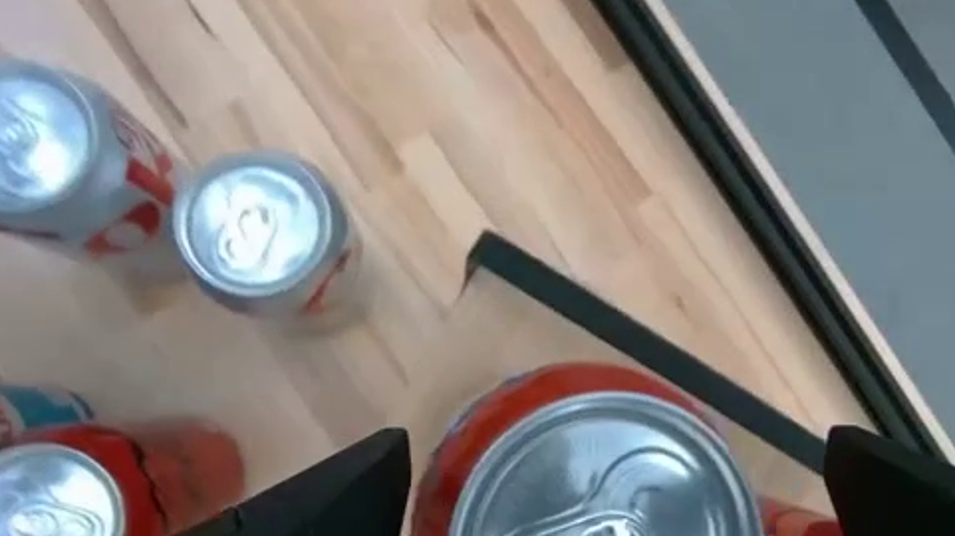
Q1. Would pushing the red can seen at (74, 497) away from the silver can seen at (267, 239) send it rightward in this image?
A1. no

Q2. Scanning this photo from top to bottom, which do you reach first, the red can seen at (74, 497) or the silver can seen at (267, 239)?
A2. the silver can

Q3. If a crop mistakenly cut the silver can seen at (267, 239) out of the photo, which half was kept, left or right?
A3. right

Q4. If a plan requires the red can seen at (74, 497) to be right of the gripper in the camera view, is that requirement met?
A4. no

